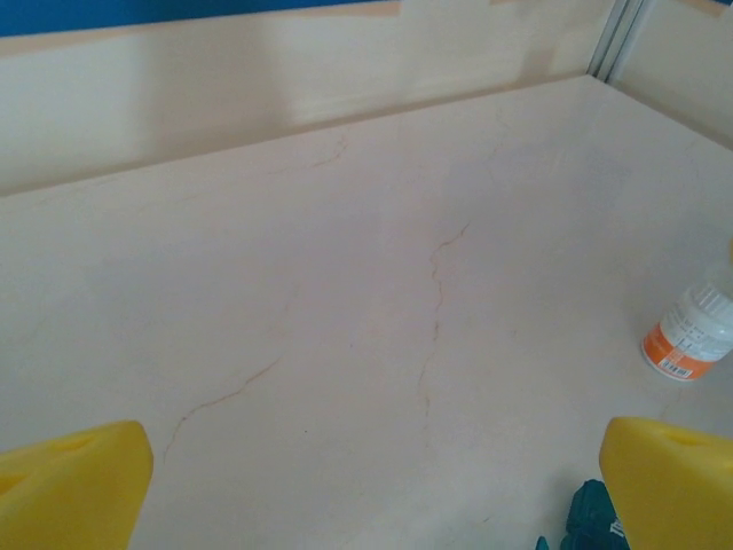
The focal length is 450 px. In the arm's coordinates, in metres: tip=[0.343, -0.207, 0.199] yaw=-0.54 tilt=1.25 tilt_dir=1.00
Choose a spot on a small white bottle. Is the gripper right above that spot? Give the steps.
Small white bottle: pixel (692, 336)
Going straight down, the gripper lands: below the picture
Error right in the picture ≈ 0.229 m
Error up in the picture ≈ 0.143 m
Picture right, in the arm's axes = (cos(yaw), sin(yaw)) = (cos(-0.54), sin(-0.54)) = (0.858, -0.514)
Picture up, in the arm's axes = (-sin(yaw), cos(yaw)) = (0.514, 0.858)
Move = error right × picture right + error up × picture up = 0.229 × (0.858, -0.514) + 0.143 × (0.514, 0.858) = (0.270, 0.005) m
Target = tip + move = (0.343, -0.207) + (0.270, 0.005) = (0.613, -0.202) m
Length of the move = √(0.270² + 0.005²) = 0.270 m
Lined up (within 0.02 m)? 0.270 ≥ 0.02, so no
